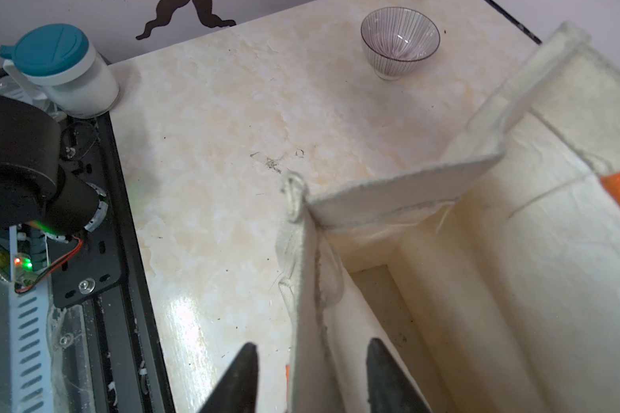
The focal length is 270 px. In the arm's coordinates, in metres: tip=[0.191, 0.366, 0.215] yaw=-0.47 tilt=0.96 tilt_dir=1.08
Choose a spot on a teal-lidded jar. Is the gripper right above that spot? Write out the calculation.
Teal-lidded jar: at (65, 71)
Spot straight below the gripper: (307, 360)
Error right in the picture ≈ -0.304 m
Error up in the picture ≈ 0.289 m
Picture right, in the arm's axes = (cos(yaw), sin(yaw)) = (cos(-0.47), sin(-0.47)) = (0.892, -0.453)
Picture up, in the arm's axes = (-sin(yaw), cos(yaw)) = (0.453, 0.892)
Move = error right × picture right + error up × picture up = -0.304 × (0.892, -0.453) + 0.289 × (0.453, 0.892) = (-0.140, 0.395) m
Target = tip + move = (0.191, 0.366) + (-0.140, 0.395) = (0.051, 0.761) m
Distance to move = √((-0.140)² + 0.395²) = 0.419 m
Lined up (within 0.02 m)? 0.419 ≥ 0.02, so no
